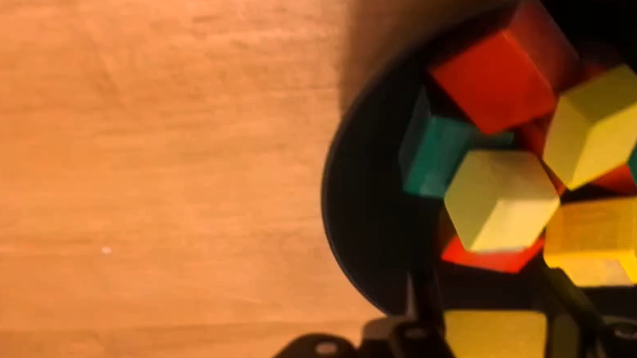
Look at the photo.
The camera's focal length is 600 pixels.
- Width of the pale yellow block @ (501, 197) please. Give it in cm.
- approximately 4.7 cm
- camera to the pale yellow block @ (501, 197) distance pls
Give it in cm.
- approximately 22.5 cm
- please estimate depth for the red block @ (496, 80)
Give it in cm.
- approximately 20.9 cm
